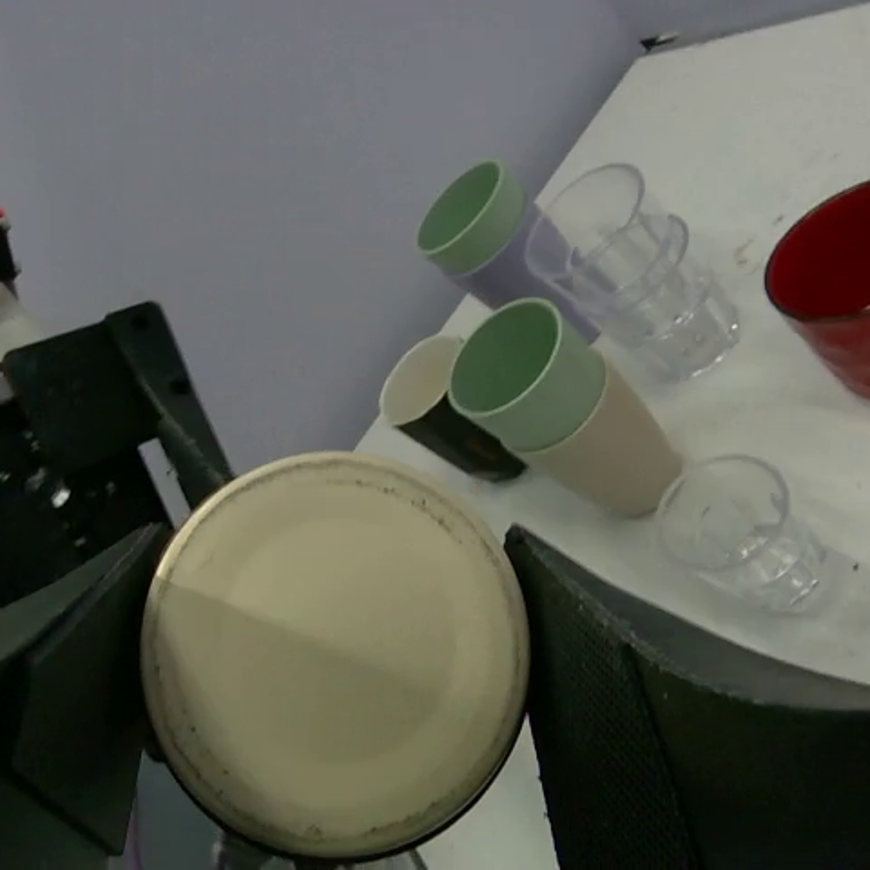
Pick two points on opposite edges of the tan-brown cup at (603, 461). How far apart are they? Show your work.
True size ~ 6.3 cm
Edges: (575, 491), (650, 413)
Size in the image = sqrt((650 - 575)**2 + (491 - 413)**2) = 108 px
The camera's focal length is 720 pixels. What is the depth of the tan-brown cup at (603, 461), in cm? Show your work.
Depth = focal length * true size / size in the image = 720 * 6.3 / 108 = 42.0 cm
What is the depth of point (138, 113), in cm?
65.1
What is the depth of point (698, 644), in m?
0.086
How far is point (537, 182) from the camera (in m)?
0.814
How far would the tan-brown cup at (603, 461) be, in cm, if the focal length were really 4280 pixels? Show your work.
Depth = focal length * true size / size in the image = 4280 * 6.3 / 108 = 249.7 cm
